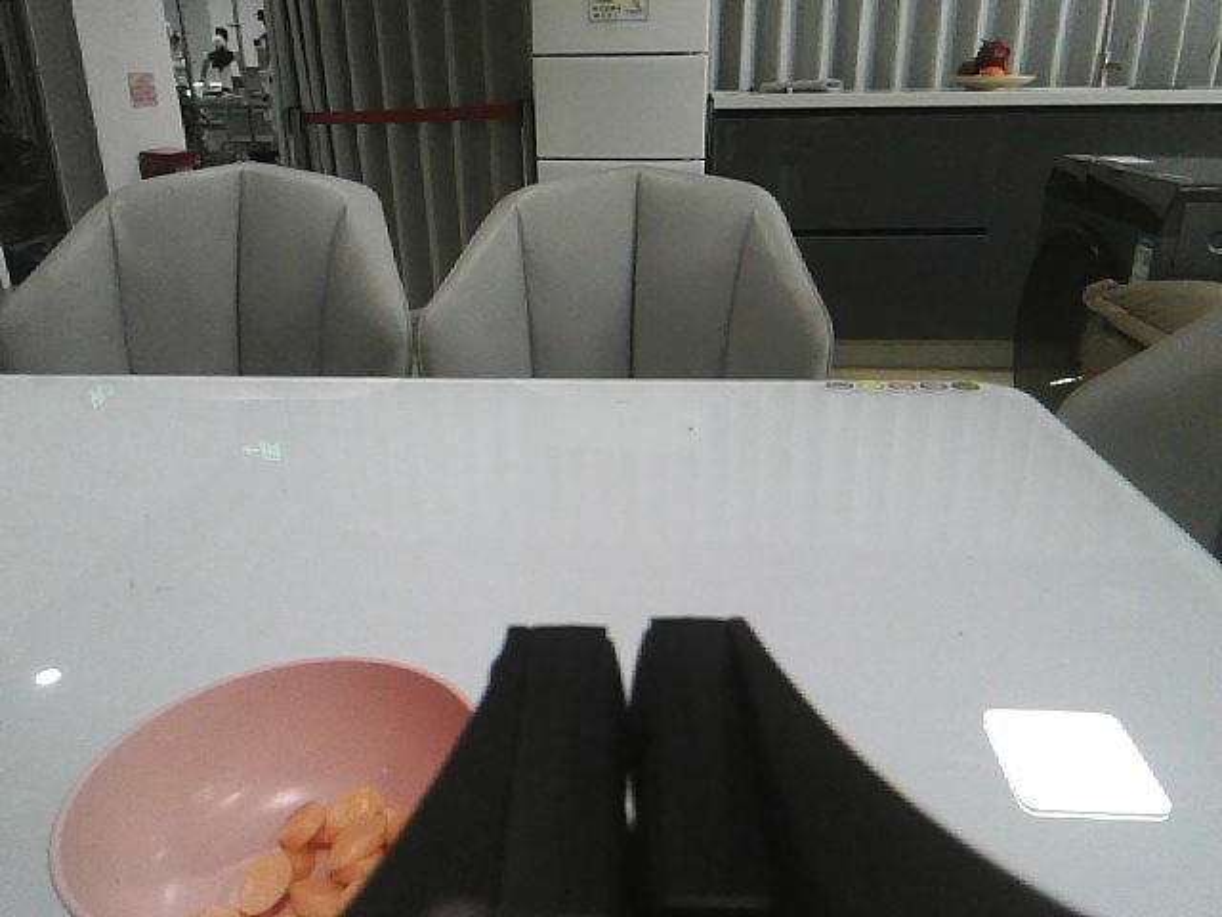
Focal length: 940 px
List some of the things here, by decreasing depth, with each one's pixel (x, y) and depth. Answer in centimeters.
1. black washing machine: [1104, 216]; 181.4 cm
2. gray upholstered chair: [251, 268]; 119.9 cm
3. gray upholstered chair: [627, 272]; 117.7 cm
4. gray upholstered chair: [1156, 415]; 72.3 cm
5. white square coaster: [1054, 763]; 39.6 cm
6. orange candy piece: [363, 801]; 35.3 cm
7. orange candy piece: [396, 818]; 35.1 cm
8. orange candy piece: [304, 824]; 34.5 cm
9. orange candy piece: [363, 835]; 33.5 cm
10. pink bowl: [170, 820]; 33.3 cm
11. orange candy piece: [359, 870]; 32.4 cm
12. orange candy piece: [268, 879]; 32.3 cm

